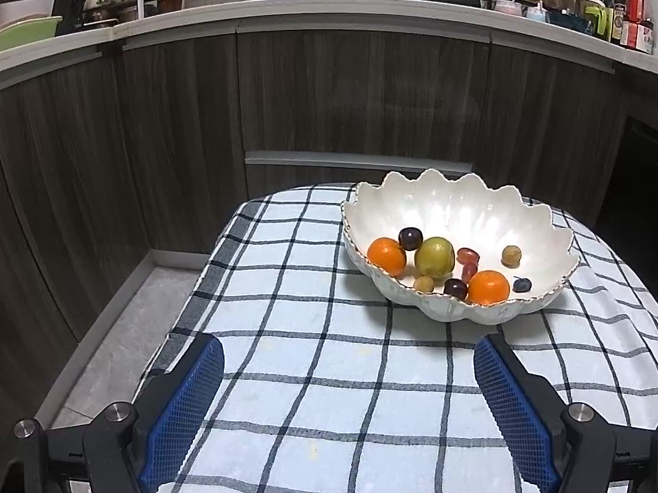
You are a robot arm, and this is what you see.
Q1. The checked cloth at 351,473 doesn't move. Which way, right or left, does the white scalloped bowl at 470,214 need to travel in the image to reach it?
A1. Left.

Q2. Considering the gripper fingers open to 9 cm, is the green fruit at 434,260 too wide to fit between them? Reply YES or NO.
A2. NO.

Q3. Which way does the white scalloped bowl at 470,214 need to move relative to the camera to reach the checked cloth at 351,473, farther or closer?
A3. Closer.

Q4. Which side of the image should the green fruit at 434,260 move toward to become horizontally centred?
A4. Left.

